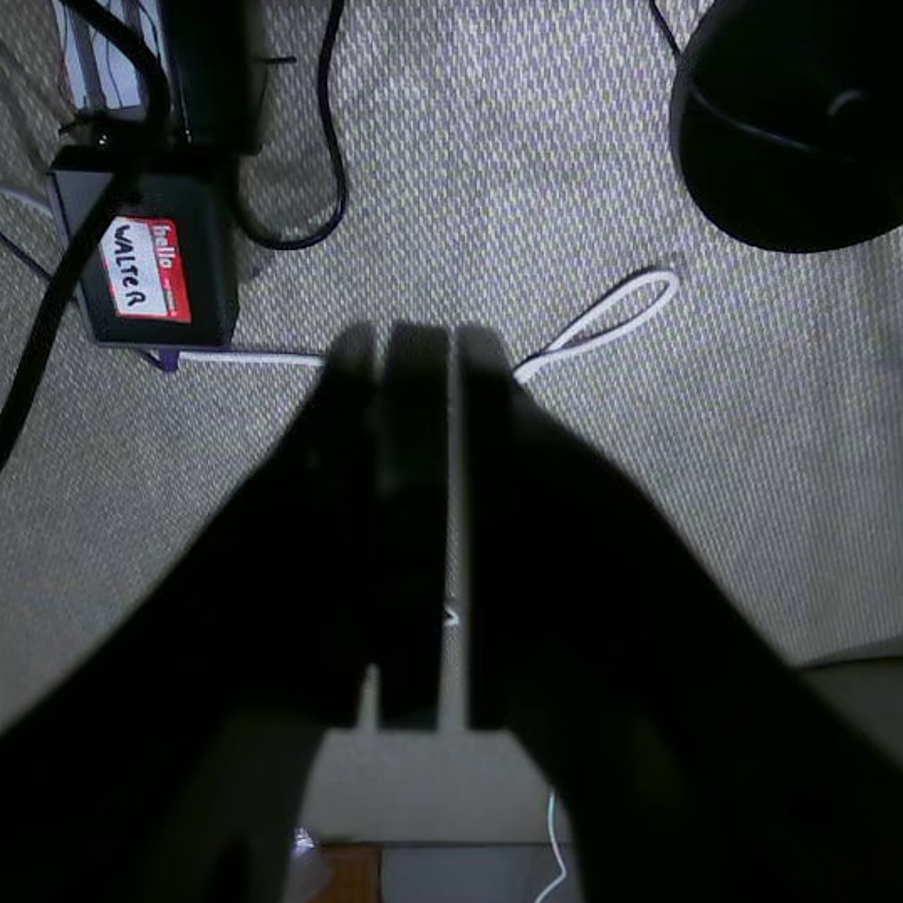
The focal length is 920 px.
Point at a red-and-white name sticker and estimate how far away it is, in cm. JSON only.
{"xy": [145, 271], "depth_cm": 59.6}
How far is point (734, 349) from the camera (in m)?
0.755
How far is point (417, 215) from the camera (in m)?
0.657
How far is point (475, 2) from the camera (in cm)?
55.2
